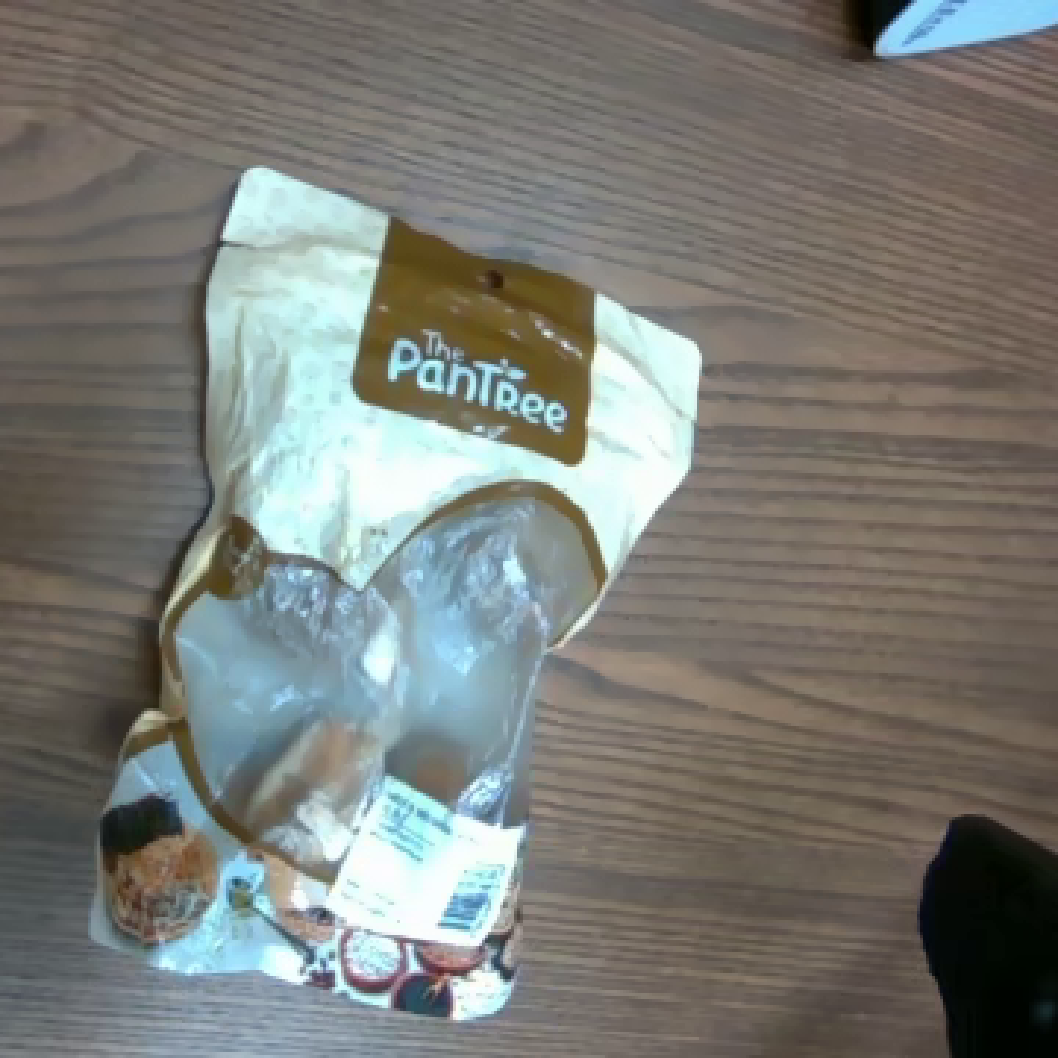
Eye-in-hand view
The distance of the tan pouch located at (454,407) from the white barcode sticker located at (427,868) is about 128 millimeters.
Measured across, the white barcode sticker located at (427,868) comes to 45 millimeters.
